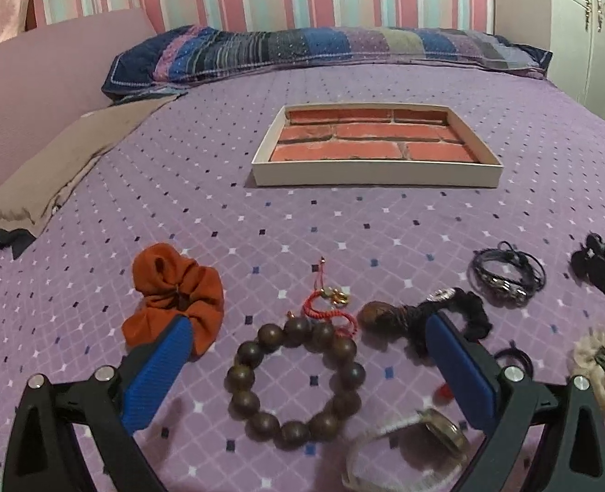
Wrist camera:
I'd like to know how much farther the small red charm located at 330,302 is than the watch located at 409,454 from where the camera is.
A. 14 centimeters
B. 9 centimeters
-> B.
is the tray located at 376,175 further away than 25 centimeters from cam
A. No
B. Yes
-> B.
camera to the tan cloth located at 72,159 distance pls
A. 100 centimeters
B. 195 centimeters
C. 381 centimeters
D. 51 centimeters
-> D.
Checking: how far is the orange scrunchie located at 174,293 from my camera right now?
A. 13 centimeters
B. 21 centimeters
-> B.
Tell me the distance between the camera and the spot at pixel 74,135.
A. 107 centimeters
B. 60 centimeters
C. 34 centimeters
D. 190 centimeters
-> B.
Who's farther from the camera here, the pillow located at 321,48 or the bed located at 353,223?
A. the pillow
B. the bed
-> A.
